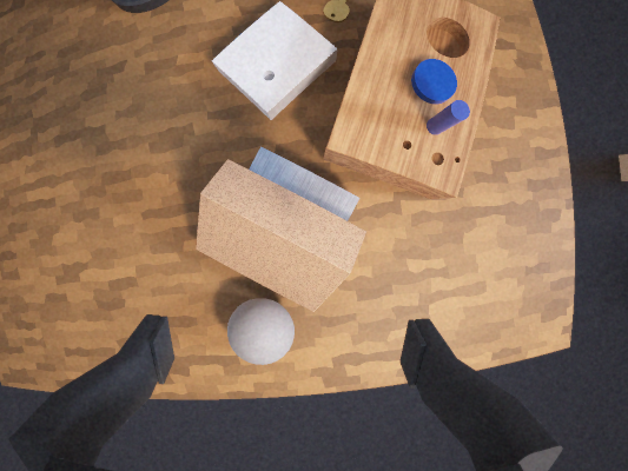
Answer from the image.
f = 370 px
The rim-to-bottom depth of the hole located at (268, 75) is 1.0 centimetres.
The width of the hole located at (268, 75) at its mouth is 1.0 centimetres.
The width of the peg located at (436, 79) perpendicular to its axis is 3.3 centimetres.
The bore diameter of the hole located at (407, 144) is 0.7 centimetres.
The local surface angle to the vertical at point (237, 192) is 50 deg.
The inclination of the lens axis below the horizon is 86 deg.
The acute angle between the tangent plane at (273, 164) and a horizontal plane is 0 deg.
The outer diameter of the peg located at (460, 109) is 1.3 centimetres.
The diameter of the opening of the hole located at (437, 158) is 1.0 centimetres.
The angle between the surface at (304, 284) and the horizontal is 50 deg.
